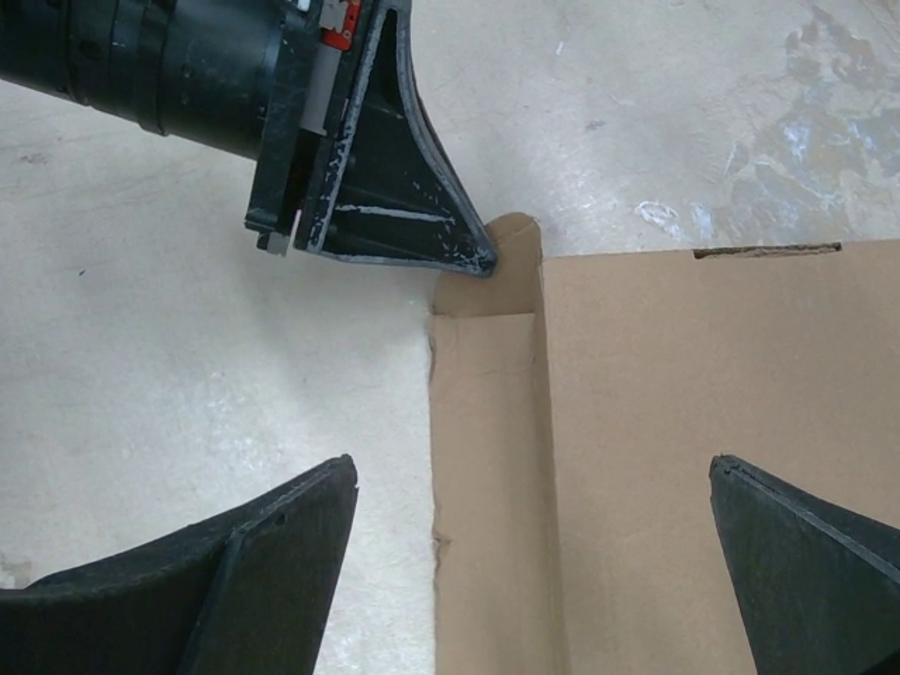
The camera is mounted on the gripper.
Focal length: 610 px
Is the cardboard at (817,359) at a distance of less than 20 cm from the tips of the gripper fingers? Yes.
